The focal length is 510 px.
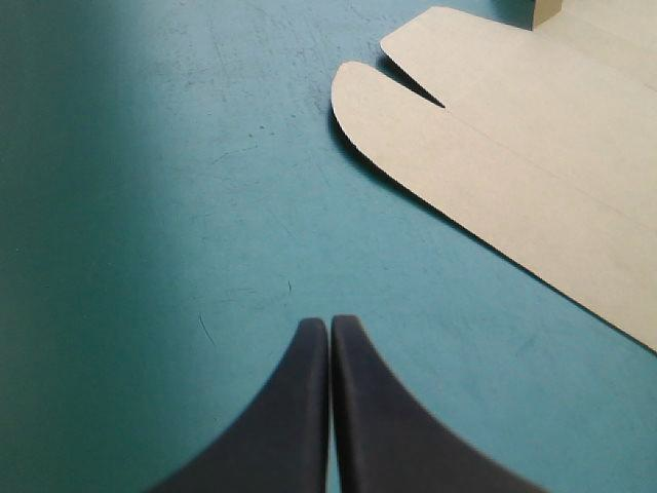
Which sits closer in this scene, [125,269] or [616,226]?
[125,269]

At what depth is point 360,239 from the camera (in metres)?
0.337

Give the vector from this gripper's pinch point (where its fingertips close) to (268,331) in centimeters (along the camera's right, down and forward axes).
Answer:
(-3.3, 3.1, 16.7)

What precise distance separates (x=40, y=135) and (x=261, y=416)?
1.180 feet

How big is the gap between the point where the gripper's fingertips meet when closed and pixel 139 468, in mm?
167

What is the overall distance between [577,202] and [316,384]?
13.94 inches

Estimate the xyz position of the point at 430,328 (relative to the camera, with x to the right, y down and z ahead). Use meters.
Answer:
(0.062, 0.063, 0.300)

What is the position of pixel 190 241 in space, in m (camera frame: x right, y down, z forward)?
(-0.085, 0.013, 0.321)

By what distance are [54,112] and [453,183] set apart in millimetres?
303

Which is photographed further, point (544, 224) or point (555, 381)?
point (544, 224)

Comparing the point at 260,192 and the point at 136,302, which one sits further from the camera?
the point at 260,192

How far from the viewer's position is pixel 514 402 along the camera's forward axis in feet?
0.905

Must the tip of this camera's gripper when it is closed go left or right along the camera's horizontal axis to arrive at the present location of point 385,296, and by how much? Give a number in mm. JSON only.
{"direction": "right", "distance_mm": 36}

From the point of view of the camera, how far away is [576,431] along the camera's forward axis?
269 mm

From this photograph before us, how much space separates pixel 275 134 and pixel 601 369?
27.0 cm

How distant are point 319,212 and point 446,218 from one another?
0.090 m

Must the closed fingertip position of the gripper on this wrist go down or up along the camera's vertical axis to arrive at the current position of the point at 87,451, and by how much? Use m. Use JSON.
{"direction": "down", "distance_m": 0.076}

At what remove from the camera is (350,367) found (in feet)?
0.300

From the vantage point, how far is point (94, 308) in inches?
11.22

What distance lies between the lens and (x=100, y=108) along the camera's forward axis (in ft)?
1.286

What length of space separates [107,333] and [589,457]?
0.260 meters

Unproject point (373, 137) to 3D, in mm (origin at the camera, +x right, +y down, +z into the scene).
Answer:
(39, -68, 407)

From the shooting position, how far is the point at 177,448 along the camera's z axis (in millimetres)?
243

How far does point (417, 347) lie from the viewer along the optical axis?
291 millimetres

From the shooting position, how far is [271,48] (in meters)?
0.473
